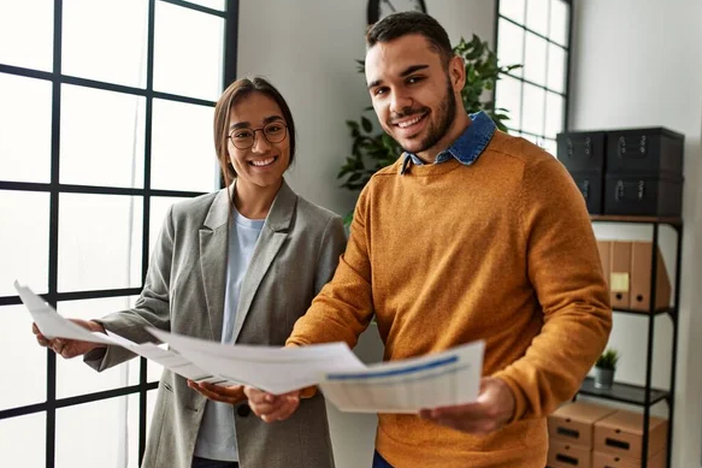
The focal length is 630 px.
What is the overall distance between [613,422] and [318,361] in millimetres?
2961

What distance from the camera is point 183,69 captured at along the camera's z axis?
2013mm

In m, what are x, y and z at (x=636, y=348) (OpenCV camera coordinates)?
(1.67, 0.67, 3.66)

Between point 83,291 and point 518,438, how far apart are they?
128 centimetres

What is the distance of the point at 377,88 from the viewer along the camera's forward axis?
1178mm

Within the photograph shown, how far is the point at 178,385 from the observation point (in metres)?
1.41

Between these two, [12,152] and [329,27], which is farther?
[329,27]

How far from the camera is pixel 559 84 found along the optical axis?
4.02m

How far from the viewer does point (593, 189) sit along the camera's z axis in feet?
10.9

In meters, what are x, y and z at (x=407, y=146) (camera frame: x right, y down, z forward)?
(0.11, -0.16, 1.18)

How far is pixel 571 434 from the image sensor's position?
10.7 feet

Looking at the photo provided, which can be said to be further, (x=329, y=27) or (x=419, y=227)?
(x=329, y=27)

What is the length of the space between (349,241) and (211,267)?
0.34 meters

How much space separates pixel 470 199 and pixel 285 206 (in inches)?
19.5

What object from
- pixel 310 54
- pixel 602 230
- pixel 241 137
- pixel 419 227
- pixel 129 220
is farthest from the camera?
pixel 602 230

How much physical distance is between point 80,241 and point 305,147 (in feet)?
2.82

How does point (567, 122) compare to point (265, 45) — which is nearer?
point (265, 45)

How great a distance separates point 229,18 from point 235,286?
1042 mm

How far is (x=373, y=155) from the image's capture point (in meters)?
2.40

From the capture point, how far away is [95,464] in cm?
186

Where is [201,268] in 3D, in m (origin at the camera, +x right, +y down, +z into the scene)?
(-0.34, 0.08, 1.42)

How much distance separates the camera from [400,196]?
3.97 ft

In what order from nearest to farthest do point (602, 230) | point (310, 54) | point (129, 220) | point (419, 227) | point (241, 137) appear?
point (419, 227) < point (241, 137) < point (129, 220) < point (310, 54) < point (602, 230)
